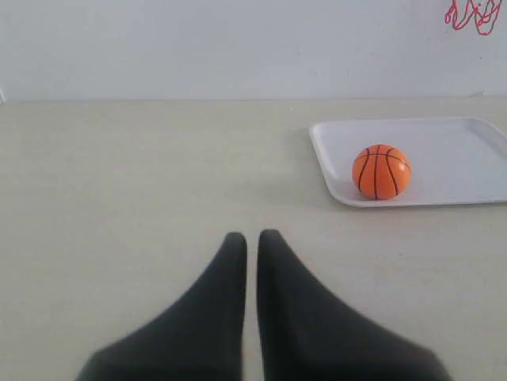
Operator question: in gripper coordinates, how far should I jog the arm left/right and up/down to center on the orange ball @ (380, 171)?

right by 13.0 centimeters and down by 6.6 centimeters

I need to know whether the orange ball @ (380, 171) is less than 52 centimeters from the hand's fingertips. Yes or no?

yes

